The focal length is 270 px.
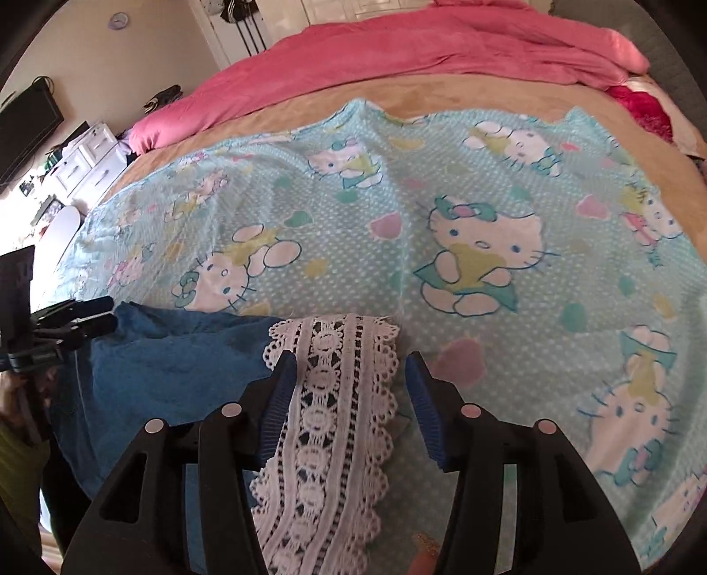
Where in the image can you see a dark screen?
(27, 128)

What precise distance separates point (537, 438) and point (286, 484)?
103mm

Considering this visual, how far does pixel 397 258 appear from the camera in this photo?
0.185 m

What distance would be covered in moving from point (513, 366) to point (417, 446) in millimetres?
66

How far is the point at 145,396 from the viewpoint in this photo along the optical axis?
15.2cm

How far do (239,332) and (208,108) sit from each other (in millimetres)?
706

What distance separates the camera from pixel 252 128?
1.447 ft

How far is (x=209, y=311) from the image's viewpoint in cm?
20.4

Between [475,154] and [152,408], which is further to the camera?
[475,154]

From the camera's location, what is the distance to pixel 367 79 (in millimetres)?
483

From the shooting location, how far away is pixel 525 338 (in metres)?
0.130

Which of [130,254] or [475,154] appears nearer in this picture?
[475,154]

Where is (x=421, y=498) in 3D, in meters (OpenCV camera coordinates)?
(0.033, 0.097, 0.097)

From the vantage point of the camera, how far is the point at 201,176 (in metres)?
0.371

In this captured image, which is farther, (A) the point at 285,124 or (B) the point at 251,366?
(A) the point at 285,124

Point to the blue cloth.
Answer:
[168, 367]

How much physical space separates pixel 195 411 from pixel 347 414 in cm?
10.4

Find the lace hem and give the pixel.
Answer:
(336, 398)

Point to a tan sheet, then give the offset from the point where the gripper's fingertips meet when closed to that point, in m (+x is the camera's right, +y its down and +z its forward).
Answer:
(309, 111), offset (-0.076, -0.368, 0.287)

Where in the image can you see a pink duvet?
(398, 58)

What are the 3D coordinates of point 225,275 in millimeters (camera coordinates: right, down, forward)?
(-111, -14, 223)

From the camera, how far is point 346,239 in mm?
211
